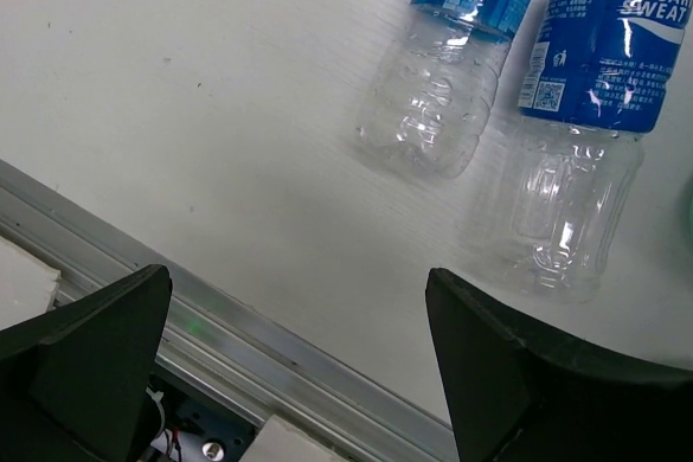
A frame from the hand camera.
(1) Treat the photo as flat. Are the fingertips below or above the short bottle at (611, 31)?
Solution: Below.
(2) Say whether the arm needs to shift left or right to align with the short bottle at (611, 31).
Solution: Right.
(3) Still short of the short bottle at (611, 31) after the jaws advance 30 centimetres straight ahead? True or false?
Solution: False.
